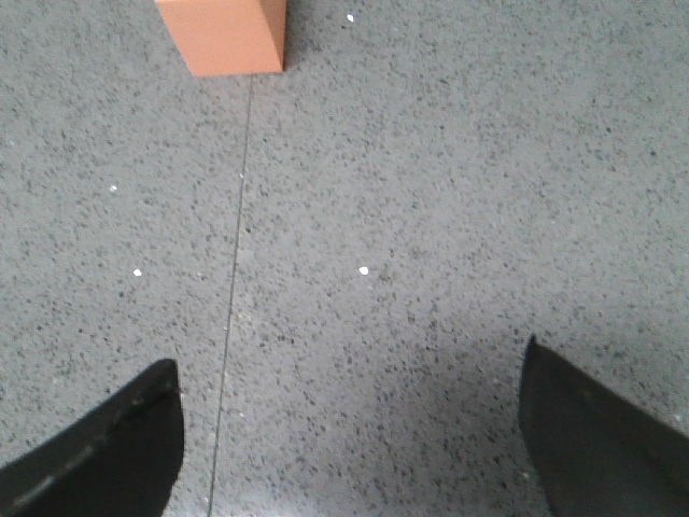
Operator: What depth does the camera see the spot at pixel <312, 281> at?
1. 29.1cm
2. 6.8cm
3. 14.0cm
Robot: 1
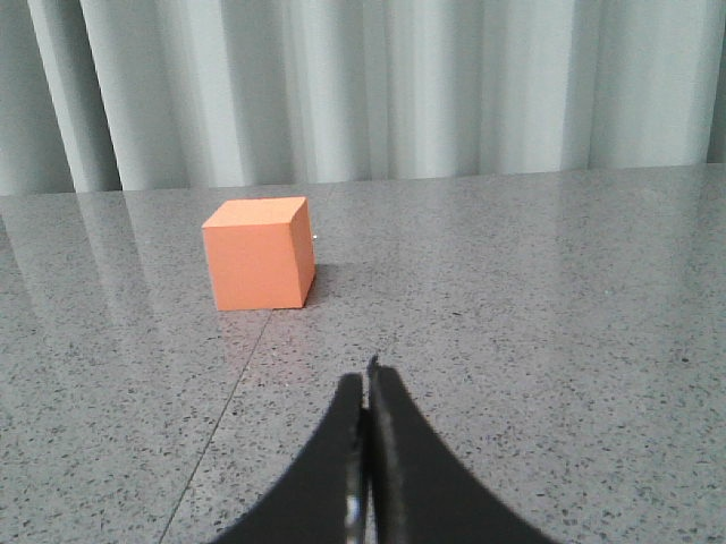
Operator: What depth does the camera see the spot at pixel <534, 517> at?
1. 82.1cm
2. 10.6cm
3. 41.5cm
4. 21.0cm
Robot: 4
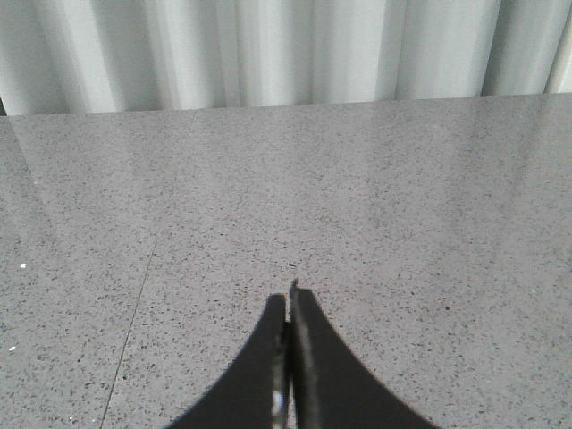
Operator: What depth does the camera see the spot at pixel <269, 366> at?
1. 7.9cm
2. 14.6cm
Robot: 1
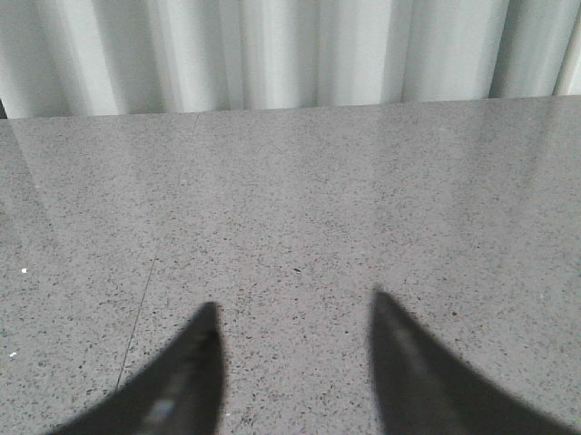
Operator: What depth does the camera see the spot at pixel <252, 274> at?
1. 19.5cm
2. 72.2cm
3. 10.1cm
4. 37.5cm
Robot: 4
